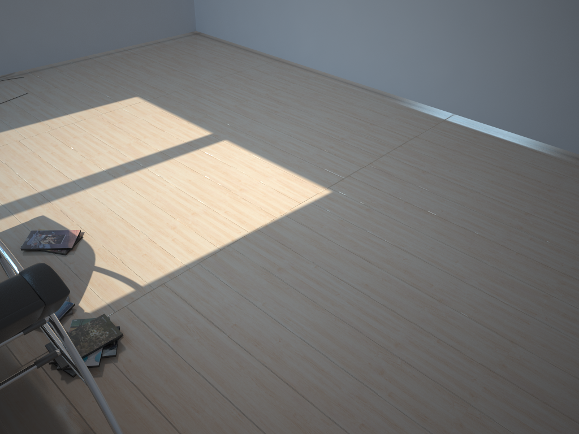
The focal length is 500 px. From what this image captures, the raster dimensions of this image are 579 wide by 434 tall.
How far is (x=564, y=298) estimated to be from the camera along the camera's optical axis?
288 centimetres

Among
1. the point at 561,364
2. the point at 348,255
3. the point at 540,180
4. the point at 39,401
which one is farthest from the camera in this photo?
the point at 540,180

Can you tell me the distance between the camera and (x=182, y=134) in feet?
14.7

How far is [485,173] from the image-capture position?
4.05m

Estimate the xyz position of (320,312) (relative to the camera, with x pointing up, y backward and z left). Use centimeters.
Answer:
(-52, -274, -17)

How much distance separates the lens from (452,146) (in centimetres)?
442

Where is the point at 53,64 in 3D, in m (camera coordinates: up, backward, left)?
(1.78, -5.86, 2.75)

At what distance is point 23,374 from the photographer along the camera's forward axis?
201cm

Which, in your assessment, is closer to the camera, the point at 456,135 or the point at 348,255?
the point at 348,255

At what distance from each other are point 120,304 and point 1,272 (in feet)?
2.63

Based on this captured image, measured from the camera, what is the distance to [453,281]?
2974mm

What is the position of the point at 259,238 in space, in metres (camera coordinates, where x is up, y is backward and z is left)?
(-0.14, -3.27, 0.20)

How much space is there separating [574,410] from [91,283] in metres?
2.56

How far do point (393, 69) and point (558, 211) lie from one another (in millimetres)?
2314

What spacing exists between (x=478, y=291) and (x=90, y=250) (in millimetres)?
2359

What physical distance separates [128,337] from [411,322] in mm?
1490

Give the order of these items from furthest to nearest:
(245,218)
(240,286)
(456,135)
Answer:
(456,135) > (245,218) > (240,286)

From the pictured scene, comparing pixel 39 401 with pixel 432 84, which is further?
pixel 432 84

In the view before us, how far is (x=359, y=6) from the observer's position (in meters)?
5.14

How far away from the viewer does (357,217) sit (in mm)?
3495

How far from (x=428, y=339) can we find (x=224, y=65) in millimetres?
4487

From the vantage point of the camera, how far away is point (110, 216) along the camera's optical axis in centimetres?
343

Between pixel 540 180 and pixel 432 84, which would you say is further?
pixel 432 84
